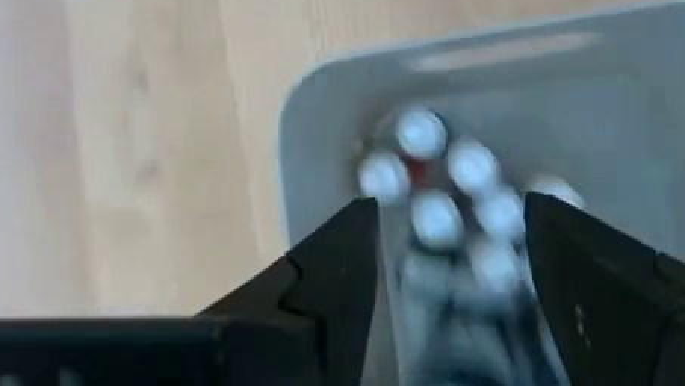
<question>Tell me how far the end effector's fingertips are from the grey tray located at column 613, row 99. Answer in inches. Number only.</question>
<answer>4.7</answer>
